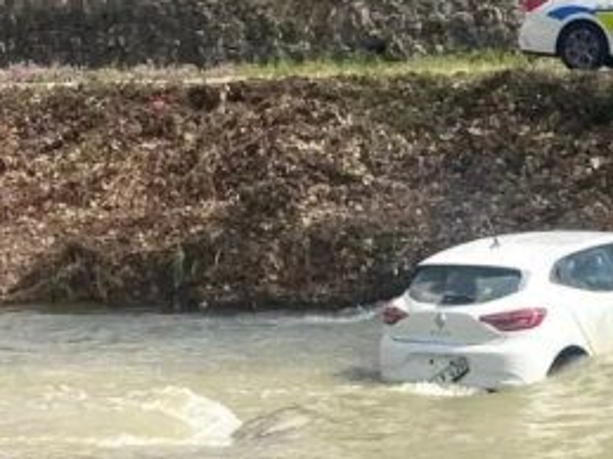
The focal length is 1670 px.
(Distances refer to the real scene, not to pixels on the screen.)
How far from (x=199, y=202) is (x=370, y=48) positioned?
8.80m

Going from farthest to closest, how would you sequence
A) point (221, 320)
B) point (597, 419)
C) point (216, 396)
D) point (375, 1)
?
point (375, 1)
point (221, 320)
point (216, 396)
point (597, 419)

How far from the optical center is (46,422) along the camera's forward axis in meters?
14.7

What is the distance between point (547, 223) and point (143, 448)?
340 inches

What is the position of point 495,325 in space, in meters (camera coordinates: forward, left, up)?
(13.79, -1.56, -0.79)

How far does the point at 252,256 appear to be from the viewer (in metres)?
21.2

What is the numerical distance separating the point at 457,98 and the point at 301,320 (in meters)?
5.40

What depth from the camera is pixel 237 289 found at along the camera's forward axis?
68.3 ft

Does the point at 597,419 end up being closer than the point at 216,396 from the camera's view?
Yes

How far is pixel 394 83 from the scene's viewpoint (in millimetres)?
24252

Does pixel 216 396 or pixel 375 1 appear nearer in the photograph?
pixel 216 396

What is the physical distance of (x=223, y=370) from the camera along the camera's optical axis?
16.7m

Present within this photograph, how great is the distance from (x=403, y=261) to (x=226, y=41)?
1335cm

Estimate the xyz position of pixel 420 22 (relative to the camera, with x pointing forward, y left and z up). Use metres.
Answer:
(30.56, -2.06, 3.75)

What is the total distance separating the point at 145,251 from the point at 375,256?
3.13 metres

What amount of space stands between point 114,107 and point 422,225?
263 inches

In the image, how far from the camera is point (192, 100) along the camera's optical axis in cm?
2547

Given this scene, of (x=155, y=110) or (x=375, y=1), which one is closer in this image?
(x=155, y=110)

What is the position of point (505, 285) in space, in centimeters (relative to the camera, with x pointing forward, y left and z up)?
(1389, -165, -46)

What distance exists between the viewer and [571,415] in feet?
43.2

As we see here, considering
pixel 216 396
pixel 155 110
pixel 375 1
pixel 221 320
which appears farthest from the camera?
pixel 375 1

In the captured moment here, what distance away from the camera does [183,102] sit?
25481mm

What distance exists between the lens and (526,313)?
13.8m
